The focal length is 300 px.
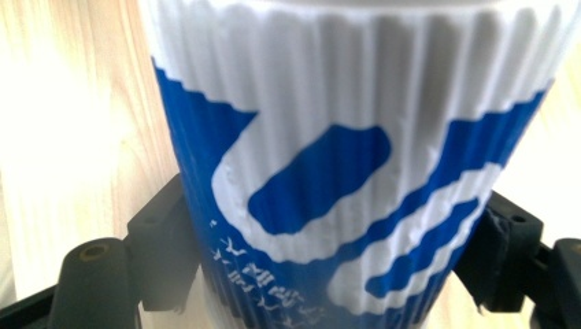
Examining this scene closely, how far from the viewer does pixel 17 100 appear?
7.07 inches

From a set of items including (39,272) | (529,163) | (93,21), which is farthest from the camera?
(529,163)

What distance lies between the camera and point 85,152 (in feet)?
0.592

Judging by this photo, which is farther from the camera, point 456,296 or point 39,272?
point 456,296

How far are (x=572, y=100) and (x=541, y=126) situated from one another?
0.036m

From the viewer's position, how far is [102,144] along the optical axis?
18.2 cm

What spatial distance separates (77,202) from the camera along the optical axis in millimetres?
177

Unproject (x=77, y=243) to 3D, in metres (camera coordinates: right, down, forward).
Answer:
(-0.125, 0.047, 0.174)

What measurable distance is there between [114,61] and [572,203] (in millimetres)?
339

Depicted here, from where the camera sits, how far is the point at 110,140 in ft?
0.601

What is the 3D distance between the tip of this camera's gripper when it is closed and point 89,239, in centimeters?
14.7

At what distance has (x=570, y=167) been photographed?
0.739 feet

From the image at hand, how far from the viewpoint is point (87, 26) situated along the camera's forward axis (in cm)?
19.0

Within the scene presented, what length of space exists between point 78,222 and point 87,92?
0.263 feet

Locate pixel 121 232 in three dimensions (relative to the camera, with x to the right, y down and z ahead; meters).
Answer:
(-0.101, 0.041, 0.177)

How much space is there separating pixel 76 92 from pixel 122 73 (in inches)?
1.18

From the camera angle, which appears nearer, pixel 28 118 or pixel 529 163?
pixel 28 118

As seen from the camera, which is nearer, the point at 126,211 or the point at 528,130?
the point at 126,211

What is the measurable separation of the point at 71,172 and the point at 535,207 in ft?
1.034

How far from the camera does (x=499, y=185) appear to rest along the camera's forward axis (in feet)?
0.703

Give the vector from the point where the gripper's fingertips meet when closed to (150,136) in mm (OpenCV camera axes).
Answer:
(-97, -24, 74)

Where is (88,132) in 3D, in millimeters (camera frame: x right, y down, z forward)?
(-124, -20, 182)

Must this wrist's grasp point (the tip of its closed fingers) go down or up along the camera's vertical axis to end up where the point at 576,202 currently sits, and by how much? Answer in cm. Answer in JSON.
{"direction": "down", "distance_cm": 2.2}

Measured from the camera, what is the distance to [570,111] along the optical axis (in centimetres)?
23.1

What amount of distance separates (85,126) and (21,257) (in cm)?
8.2

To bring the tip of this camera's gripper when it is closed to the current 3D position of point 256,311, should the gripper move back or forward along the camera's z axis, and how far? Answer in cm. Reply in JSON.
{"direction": "back", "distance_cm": 4.7}

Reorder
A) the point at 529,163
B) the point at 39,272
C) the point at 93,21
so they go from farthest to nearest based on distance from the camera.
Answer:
the point at 529,163
the point at 93,21
the point at 39,272
